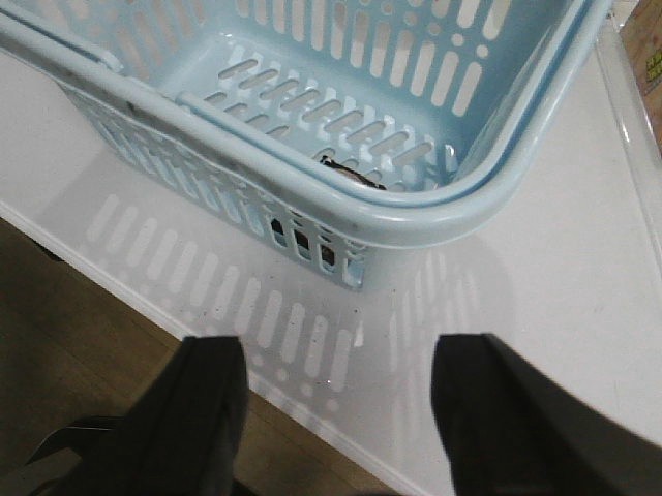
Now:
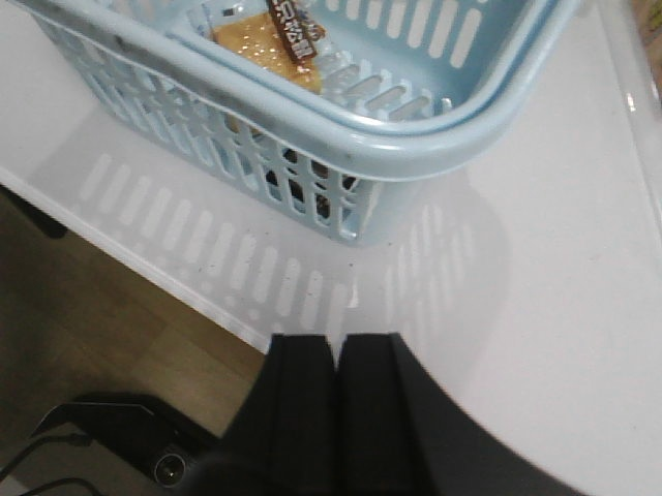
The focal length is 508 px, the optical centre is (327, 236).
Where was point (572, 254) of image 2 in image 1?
[576, 302]
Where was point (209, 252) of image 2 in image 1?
[213, 295]
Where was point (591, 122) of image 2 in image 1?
[594, 168]
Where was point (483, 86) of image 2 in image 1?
[488, 156]
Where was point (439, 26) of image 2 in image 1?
[443, 75]
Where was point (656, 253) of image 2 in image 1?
[660, 302]
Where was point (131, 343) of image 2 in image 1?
[132, 369]
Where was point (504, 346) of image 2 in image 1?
hidden
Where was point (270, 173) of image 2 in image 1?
[275, 221]
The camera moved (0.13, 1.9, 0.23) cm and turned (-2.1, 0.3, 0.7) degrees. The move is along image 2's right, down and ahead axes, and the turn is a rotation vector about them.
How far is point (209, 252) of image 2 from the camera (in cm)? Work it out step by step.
In image 1: (213, 295)
Lens distortion: small
Without the rotation = (213, 295) rotated by (2.1, -0.3, -0.7) degrees = (211, 278)
Disparity in y = 278 - 252 = 26 px
Pixels from centre = 278 - 236 = 42 px
Depth = (focal length * move down - pixels from centre * move ahead) / disparity = (508 * 1.9 - 42 * 0.23) / 26 = (965.2 - 9.66) / 26 = 955.54 / 26 = 36.8 cm
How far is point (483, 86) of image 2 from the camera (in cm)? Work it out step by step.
In image 1: (488, 156)
Lens distortion: small
Without the rotation = (488, 156) rotated by (2.1, -0.3, -0.7) degrees = (485, 135)
Disparity in y = 135 - 86 = 49 px
Pixels from centre = 135 - 236 = -101 px
Depth = (focal length * move down - pixels from centre * move ahead) / disparity = (508 * 1.9 - (-101) * 0.23) / 49 = (965.2 - (-23.23)) / 49 = 988.43 / 49 = 20.2 cm
